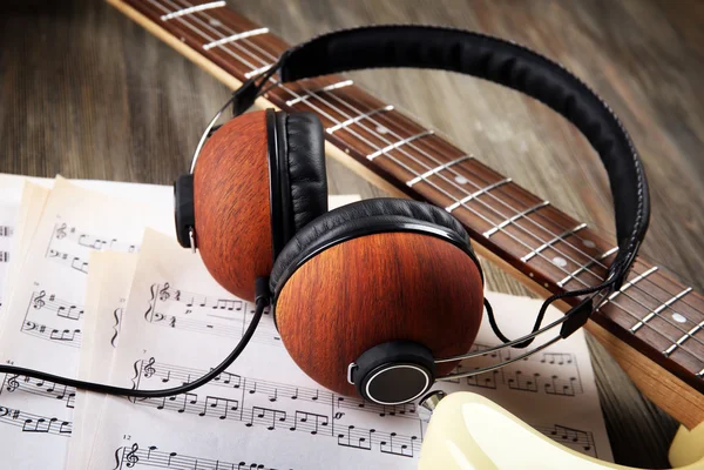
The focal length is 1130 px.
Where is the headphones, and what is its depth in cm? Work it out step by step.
Location: (376, 252)
Endpoints: (182, 244), (643, 174)
Size in pixels = sqrt((643 - 182)^2 + (244 - 174)^2) = 466 px
Physical size: about 17.0 cm
Distance from the camera = focal length * physical size / size in pixels = 1130 * 17.0 / 466 = 41.2 cm
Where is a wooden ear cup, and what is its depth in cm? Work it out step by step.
Location: (379, 302)
Endpoints: (278, 326), (480, 281)
Size in pixels = sqrt((480 - 278)^2 + (326 - 281)^2) = 207 px
Physical size: about 7.2 cm
Distance from the camera = focal length * physical size / size in pixels = 1130 * 7.2 / 207 = 39.3 cm
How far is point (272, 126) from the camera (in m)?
0.42
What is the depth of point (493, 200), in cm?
50.6
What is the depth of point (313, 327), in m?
0.40
